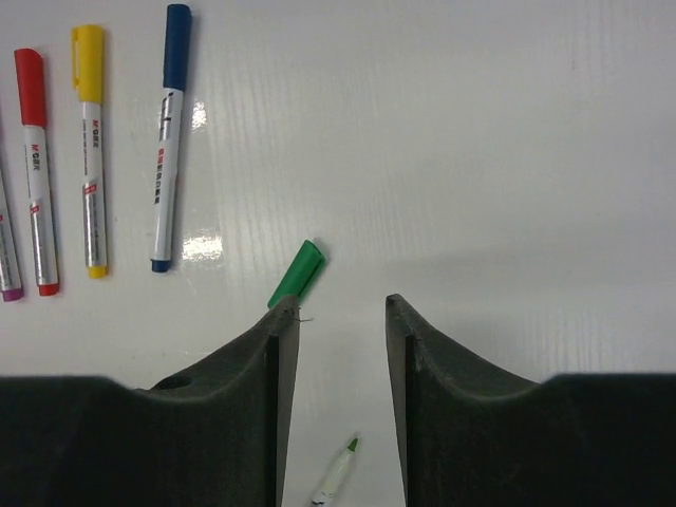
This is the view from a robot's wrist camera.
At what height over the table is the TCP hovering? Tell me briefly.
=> The tips are 6.5 centimetres up.
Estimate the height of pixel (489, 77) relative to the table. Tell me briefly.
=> It's 0.0 centimetres up.
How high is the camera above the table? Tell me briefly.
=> It's 20.8 centimetres up.
